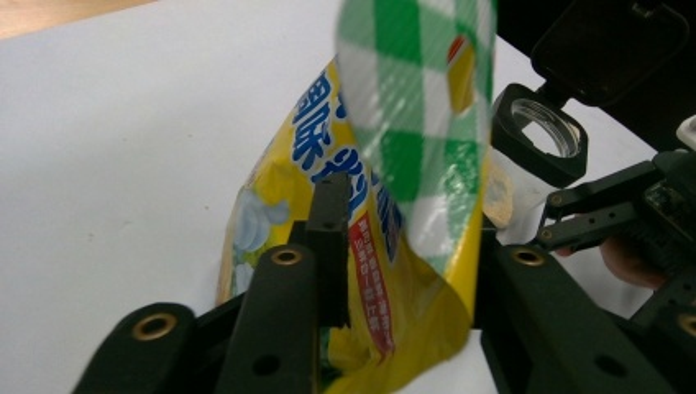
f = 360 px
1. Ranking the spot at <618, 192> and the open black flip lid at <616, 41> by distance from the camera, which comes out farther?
My answer is the open black flip lid at <616, 41>.
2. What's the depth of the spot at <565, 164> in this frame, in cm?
Somewhere near 23.8 cm.
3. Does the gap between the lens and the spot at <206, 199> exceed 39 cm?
No.
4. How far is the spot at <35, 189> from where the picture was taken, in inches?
Estimated at 7.8 in.
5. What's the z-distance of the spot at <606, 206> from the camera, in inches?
I'd estimate 7.7 in.
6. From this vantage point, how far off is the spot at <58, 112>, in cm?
Depth: 22.7 cm.
